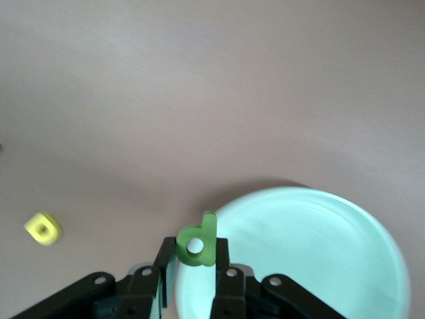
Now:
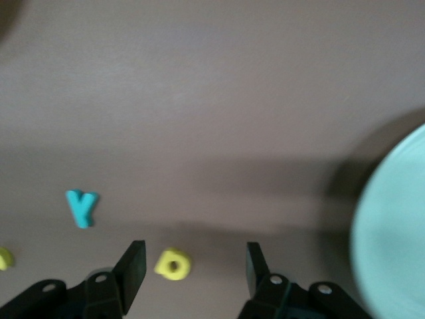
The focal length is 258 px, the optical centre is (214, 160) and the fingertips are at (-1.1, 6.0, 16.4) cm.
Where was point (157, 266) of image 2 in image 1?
[28, 223]
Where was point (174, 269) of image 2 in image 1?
[42, 233]
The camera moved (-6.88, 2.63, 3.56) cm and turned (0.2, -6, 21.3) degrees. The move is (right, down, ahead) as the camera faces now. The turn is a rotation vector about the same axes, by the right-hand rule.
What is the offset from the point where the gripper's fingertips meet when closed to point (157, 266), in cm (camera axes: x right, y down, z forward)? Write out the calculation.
Match in image 1: (28, 223)
Lens distortion: small
With the camera's turn undone = (28, 223) rotated by (-0.2, 6, -21.3) degrees = (98, 275)
Shift in x = 98 − 157 = -59 px
Pixels from centre = 98 − 214 = -116 px
Depth = (focal length × move right − pixels from centre × move ahead) / shift = (258 × (-6.88) − (-116) × 3.56) / (-59) = (-1775.04 − (-412.96)) / (-59) = -1362.08 / (-59) = 23.1 cm
Right of the camera = (x − centre x) × depth / focal length = (157 − 214) × 23.1 / 258 = -5.1 cm
Down from the camera = (y − centre y) × depth / focal length = (266 − 160) × 23.1 / 258 = 9.5 cm
Offset = (right, down, depth) − fingertips = (-5.1, 9.5, 23.1) − (-1.1, 6.0, 16.4) = (-4.0, 3.5, 6.7) cm
Between the fingers? no
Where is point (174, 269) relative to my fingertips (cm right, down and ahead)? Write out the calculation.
Match in image 1: (42, 233)
Lens distortion: small
With the camera's turn undone = (42, 233) rotated by (-0.2, 6, -21.3) degrees = (113, 280)
Shift in x = 113 − 174 = -61 px
Pixels from centre = 113 − 214 = -101 px
Depth = (focal length × move right − pixels from centre × move ahead) / shift = (258 × (-6.88) − (-101) × 3.56) / (-61) = (-1775.04 − (-359.56)) / (-61) = -1415.48 / (-61) = 23.2 cm
Right of the camera = (x − centre x) × depth / focal length = (174 − 214) × 23.2 / 258 = -3.6 cm
Down from the camera = (y − centre y) × depth / focal length = (269 − 160) × 23.2 / 258 = 9.8 cm
Offset = (right, down, depth) − fingertips = (-3.6, 9.8, 23.2) − (-1.1, 6.0, 16.4) = (-2.5, 3.8, 6.8) cm
Between the fingers? no
